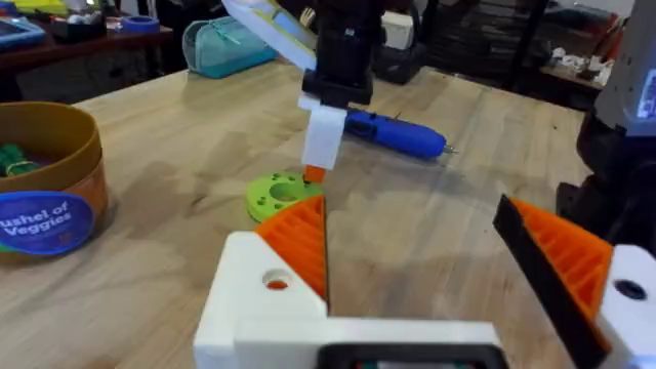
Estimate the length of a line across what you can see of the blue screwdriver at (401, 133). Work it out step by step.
Physical size ≈ 4.6 cm
Edges: (396, 150), (406, 121)
Apparent size = √((406 − 396)² + (150 − 121)²) = 31 px
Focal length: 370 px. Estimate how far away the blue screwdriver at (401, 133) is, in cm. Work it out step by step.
Distance = focal length × physical size / apparent size = 370 × 4.6 / 31 = 54.9 cm
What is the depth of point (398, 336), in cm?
8.5
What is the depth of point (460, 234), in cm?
43.7
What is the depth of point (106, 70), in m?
2.515
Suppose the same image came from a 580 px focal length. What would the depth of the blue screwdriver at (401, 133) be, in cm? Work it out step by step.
Distance = focal length × physical size / apparent size = 580 × 4.6 / 31 = 86.1 cm
